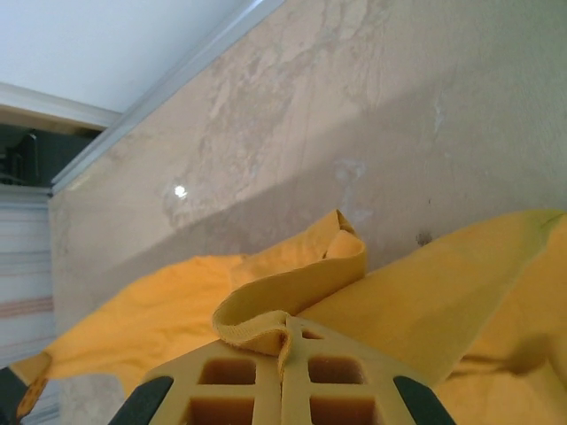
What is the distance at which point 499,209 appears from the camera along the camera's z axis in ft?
0.745

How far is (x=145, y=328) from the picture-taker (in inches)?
16.10

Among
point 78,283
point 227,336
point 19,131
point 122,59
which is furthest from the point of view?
point 19,131

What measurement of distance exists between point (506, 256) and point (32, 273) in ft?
2.968

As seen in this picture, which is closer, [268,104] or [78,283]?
[268,104]

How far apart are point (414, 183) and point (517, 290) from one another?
98 mm

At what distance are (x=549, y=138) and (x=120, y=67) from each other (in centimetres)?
57.6

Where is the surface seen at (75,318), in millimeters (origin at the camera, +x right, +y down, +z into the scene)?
(-391, 205, 657)

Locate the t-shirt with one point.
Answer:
(293,297)

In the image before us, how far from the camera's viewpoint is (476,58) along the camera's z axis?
239mm

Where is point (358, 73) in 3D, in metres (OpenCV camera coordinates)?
(0.066, -0.117, 0.297)

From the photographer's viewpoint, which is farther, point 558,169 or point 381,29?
point 381,29

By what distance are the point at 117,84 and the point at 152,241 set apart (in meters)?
0.298

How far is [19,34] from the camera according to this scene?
1.499 ft

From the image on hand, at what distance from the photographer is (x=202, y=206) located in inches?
16.72

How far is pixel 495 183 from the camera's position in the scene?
0.750 ft

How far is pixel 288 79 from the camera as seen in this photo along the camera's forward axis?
0.346 metres

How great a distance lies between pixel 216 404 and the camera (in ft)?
0.195
